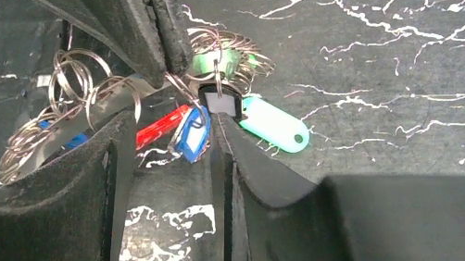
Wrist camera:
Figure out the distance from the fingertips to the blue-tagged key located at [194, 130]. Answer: My estimate: 1.2 cm.
